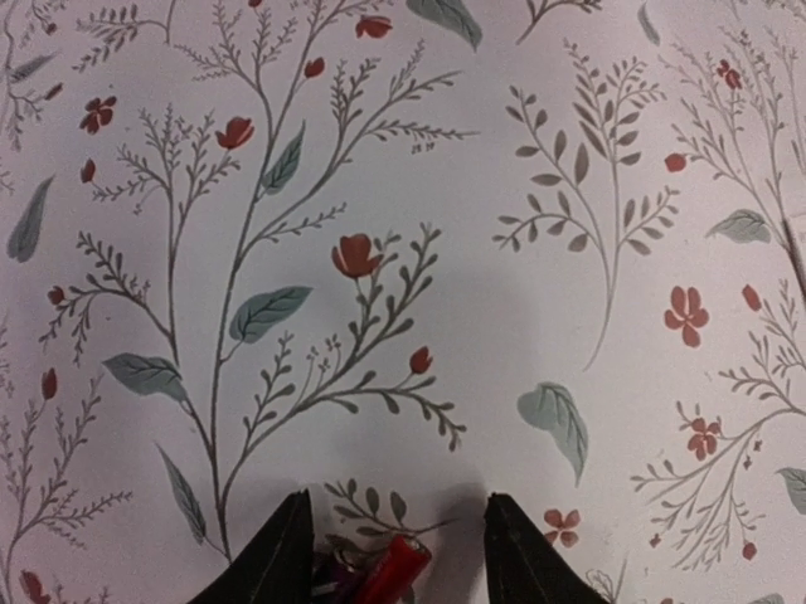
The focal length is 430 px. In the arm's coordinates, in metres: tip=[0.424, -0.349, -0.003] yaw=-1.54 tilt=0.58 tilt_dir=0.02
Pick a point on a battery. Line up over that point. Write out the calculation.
Battery: at (393, 569)
Going straight down, the gripper lands at: (400, 510)
Gap right in the picture ≈ -0.002 m
Gap up in the picture ≈ -0.014 m
Picture right, in the arm's axes = (cos(yaw), sin(yaw)) = (cos(-1.54), sin(-1.54)) = (0.031, -1.000)
Picture up, in the arm's axes = (-sin(yaw), cos(yaw)) = (1.000, 0.031)
Move = gap right × picture right + gap up × picture up = -0.002 × (0.031, -1.000) + (-0.014) × (1.000, 0.031) = (-0.014, 0.002) m
Goal = tip + move = (0.424, -0.349) + (-0.014, 0.002) = (0.410, -0.347) m
Distance to move = √((-0.014)² + 0.002²) = 0.014 m
Lined up already (within 0.02 m)? 0.014 < 0.02, so yes
